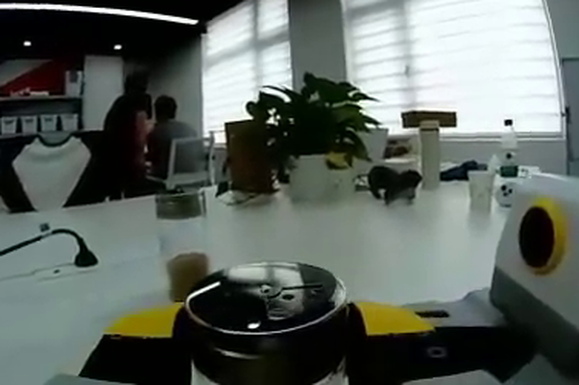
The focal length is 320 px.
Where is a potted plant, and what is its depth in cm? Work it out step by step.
Pixel: (317, 121)
Edge pixels: (302, 89), (350, 187)
Size in the image = sqrt((350 - 302)**2 + (187 - 89)**2) = 109 px
True size ~ 31.7 cm
Depth = focal length * true size / size in the image = 320 * 31.7 / 109 = 93.1 cm
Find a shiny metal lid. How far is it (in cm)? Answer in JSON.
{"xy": [266, 298], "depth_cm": 9.9}
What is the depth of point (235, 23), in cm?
373.3
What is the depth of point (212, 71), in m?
4.143
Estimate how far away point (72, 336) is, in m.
0.231
